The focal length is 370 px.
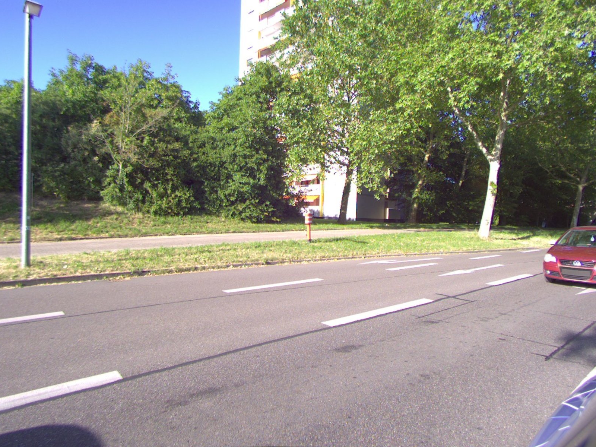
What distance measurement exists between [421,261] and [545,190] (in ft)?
155

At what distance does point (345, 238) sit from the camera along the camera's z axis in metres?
17.5

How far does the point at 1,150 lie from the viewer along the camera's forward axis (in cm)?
1720

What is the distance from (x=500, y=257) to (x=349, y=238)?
20.5 ft

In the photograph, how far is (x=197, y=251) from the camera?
11.8 m

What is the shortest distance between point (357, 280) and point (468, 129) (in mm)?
22979

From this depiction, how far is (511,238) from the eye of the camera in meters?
23.3

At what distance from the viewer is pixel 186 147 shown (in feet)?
70.9

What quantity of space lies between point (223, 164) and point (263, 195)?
313 cm

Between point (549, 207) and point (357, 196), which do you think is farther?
point (549, 207)

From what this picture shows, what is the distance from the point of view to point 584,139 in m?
31.0

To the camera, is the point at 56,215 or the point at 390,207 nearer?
the point at 56,215

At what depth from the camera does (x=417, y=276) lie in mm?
10274

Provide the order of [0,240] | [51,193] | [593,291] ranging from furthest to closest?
[51,193]
[0,240]
[593,291]

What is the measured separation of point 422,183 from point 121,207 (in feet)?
90.2

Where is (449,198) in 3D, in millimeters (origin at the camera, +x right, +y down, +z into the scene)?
(15938, -2564, 40089)

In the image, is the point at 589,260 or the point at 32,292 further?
the point at 589,260

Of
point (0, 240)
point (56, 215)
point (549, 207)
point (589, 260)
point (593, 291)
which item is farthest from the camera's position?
point (549, 207)

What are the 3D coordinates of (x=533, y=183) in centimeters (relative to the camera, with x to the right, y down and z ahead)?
(3089, -502, 5055)

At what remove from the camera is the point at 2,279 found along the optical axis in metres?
7.66

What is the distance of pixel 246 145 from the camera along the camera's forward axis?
23.3 metres

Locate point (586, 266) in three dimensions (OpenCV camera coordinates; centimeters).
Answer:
(673, 95, 906)

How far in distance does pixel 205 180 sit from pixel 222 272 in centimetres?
1246
